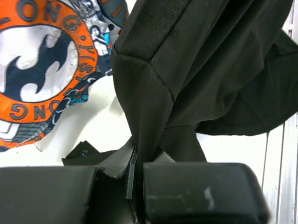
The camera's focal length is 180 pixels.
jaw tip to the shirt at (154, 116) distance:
0.048 m
